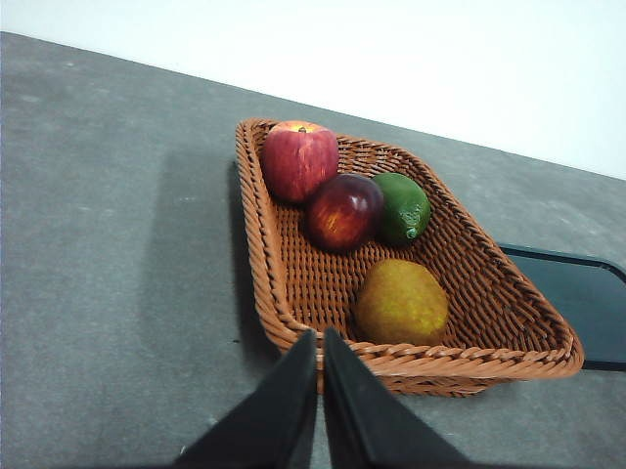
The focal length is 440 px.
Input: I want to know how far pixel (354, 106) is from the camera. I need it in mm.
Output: 743 millimetres
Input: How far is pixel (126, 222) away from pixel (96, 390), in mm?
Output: 146 millimetres
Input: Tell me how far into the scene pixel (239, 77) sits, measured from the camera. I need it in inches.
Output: 26.8 inches
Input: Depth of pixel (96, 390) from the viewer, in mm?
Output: 217 millimetres
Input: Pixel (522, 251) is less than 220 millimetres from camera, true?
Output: nope
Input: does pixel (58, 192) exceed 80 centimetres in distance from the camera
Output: nope
